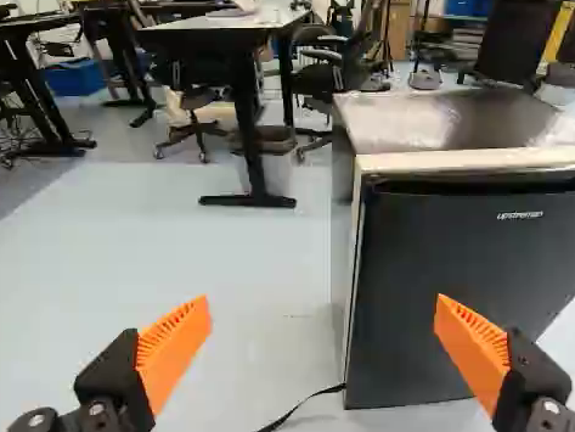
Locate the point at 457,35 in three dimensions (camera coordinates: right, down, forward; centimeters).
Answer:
(249.3, -263.8, 413.0)

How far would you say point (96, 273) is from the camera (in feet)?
4.707

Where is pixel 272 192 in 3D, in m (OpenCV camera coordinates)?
(-0.078, -0.130, 1.726)

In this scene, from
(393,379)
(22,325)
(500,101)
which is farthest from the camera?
(22,325)

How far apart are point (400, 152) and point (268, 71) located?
4206 millimetres

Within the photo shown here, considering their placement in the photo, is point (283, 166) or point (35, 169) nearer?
point (283, 166)

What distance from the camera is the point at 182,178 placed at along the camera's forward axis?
2.108 meters

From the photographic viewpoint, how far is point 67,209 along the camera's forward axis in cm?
191.5

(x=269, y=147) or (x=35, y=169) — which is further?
(x=35, y=169)

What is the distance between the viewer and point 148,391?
0.122m

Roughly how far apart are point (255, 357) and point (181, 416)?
270 millimetres

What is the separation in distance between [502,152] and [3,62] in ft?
9.144

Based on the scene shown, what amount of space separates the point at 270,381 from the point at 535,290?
79.7 centimetres

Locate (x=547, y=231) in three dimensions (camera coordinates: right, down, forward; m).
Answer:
(0.408, 0.024, 0.406)

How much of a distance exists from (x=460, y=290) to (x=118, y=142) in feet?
9.603

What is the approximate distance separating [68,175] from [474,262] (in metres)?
2.644

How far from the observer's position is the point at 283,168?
5.406 feet

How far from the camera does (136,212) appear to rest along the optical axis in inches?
71.35

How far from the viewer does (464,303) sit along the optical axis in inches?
20.13

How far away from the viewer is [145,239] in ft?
5.270

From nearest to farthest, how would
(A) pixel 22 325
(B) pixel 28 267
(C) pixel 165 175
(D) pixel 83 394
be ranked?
1. (D) pixel 83 394
2. (A) pixel 22 325
3. (B) pixel 28 267
4. (C) pixel 165 175

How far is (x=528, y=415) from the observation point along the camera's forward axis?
0.290ft

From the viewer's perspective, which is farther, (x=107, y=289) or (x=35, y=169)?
(x=35, y=169)
